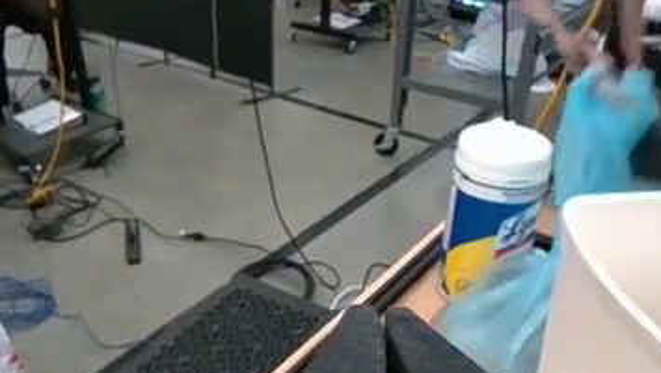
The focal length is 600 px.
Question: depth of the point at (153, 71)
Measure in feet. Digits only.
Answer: 13.2

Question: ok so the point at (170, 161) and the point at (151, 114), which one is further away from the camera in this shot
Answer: point at (151, 114)

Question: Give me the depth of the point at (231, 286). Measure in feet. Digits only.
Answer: 3.8

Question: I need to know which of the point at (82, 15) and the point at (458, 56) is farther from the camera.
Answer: point at (82, 15)

